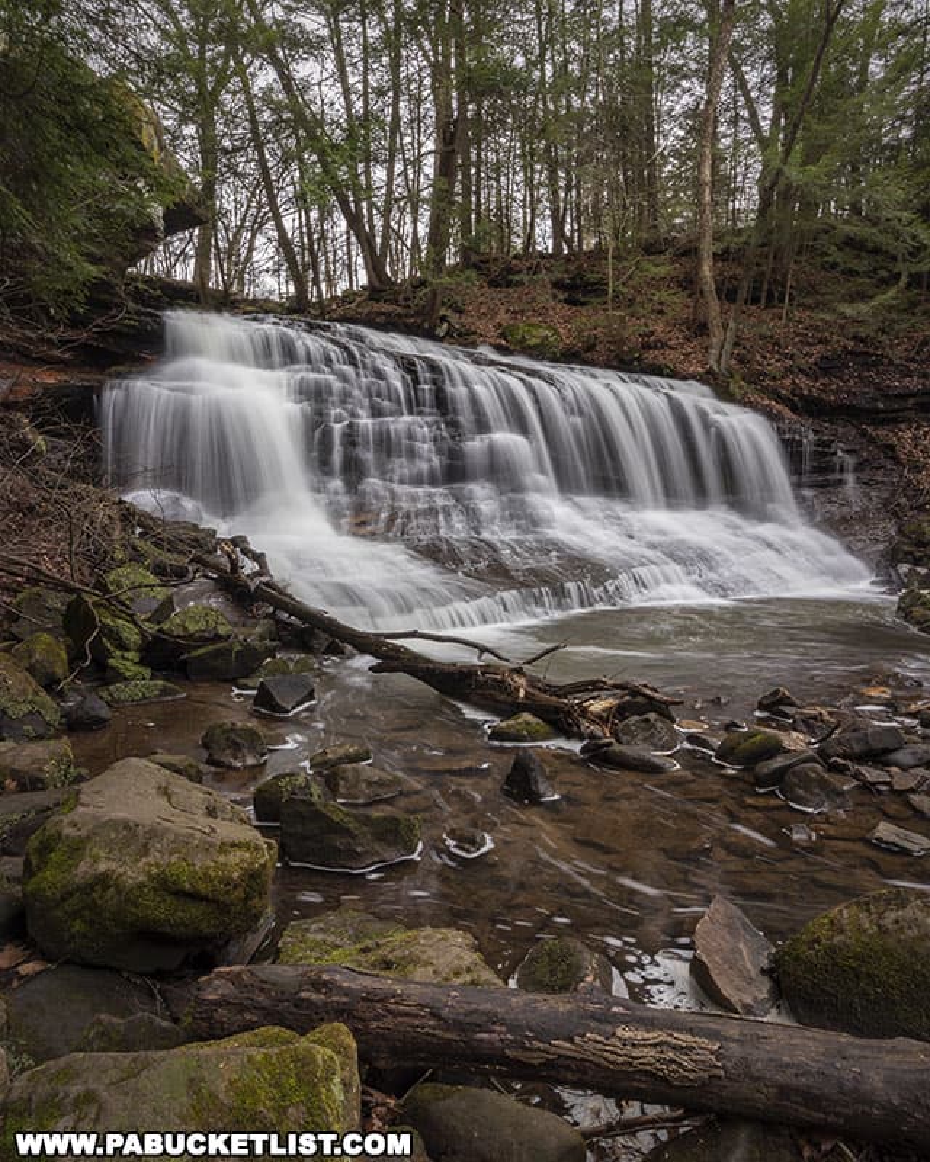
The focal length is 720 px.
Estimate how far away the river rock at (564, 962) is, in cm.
269.3
